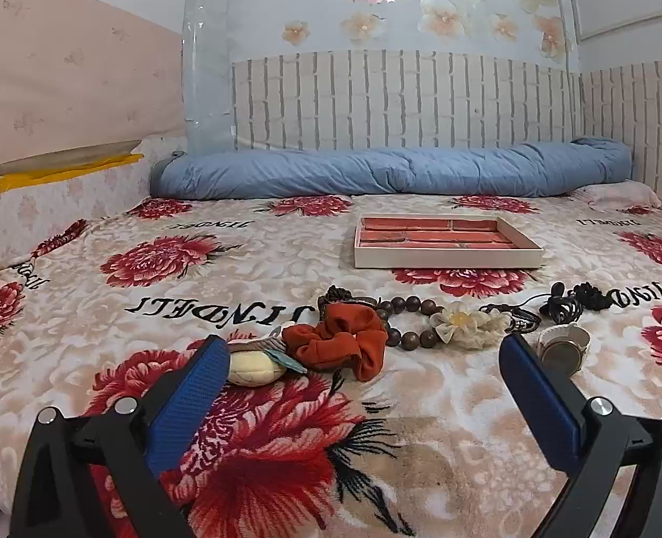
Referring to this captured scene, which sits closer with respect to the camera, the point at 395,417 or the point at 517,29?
the point at 395,417

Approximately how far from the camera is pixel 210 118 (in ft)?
4.684

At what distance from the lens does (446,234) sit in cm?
67.2

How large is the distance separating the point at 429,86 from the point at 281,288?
4.323 ft

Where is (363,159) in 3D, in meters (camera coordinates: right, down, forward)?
(0.110, -0.384, 1.102)

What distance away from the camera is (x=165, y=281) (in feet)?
1.648

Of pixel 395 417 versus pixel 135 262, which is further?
pixel 135 262

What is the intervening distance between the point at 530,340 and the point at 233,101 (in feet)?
5.203

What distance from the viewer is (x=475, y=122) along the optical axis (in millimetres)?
1346

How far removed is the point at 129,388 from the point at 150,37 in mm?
1387

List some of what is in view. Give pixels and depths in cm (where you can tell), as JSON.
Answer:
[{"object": "watch", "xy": [563, 348], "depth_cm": 23.9}, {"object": "floral blanket", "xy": [267, 465], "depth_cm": 19.2}, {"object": "yellow clip", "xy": [255, 368], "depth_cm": 25.7}, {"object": "cream jewelry tray", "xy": [447, 257], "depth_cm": 49.9}, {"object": "cream flower hair tie", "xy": [463, 325]}, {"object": "wooden bead bracelet", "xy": [410, 322]}]

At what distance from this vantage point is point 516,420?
8.06 inches

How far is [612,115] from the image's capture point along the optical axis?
978 millimetres

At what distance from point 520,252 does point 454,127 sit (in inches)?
44.54

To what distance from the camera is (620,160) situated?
34.16 inches

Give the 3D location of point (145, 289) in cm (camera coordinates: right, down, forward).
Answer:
(-30.4, 3.7, 47.4)

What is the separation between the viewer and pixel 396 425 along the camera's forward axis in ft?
0.739

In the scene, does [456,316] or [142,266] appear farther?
[142,266]
